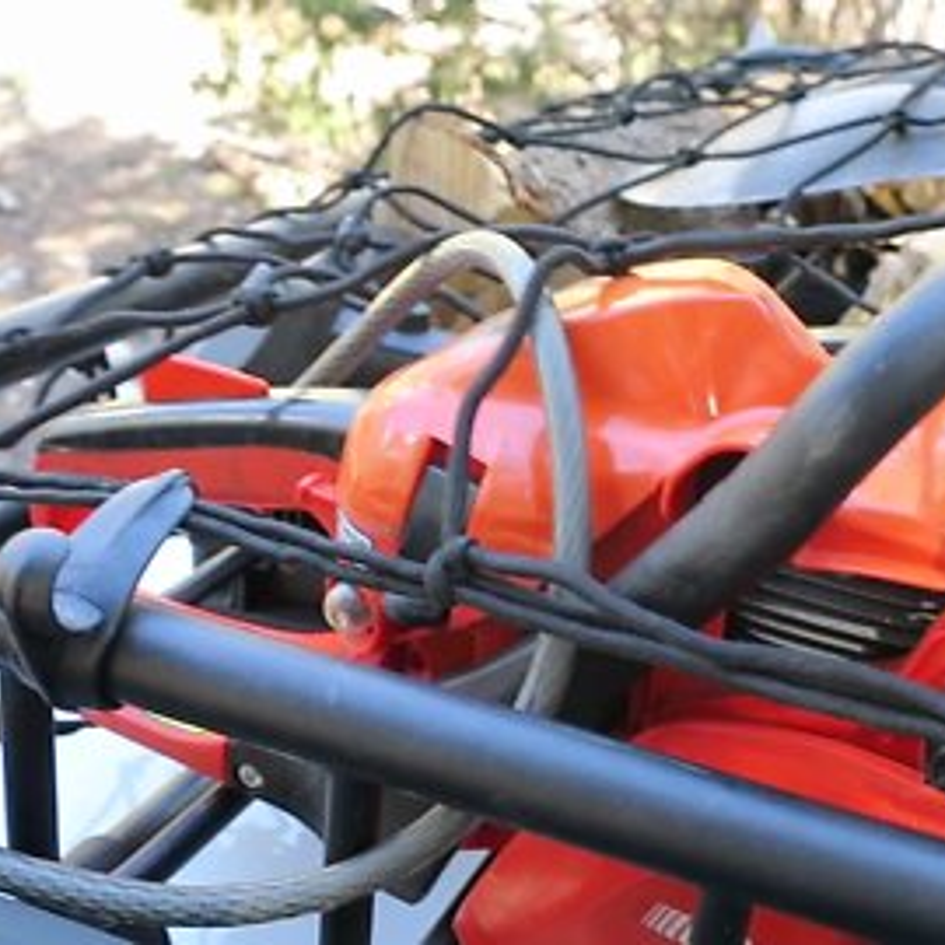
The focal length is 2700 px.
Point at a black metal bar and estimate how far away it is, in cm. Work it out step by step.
Pixel: (29, 768)
Endpoints: (12, 673), (36, 855)
Size in the image = √((36 - 12)² + (855 - 673)²) = 184 px
Real size ≈ 5.0 cm
Depth = focal length × real size / size in the image = 2700 × 5.0 / 184 = 73.4 cm
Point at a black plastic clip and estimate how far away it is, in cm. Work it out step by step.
Pixel: (82, 586)
Endpoints: (26, 680), (173, 470)
Size in the image = √((173 - 26)² + (680 - 470)²) = 256 px
Real size ≈ 6.3 cm
Depth = focal length × real size / size in the image = 2700 × 6.3 / 256 = 66.4 cm
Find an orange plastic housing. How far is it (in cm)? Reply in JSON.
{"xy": [712, 411], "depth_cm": 76.2}
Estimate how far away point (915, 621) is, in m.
0.745
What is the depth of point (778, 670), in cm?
66.3
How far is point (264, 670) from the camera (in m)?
0.661
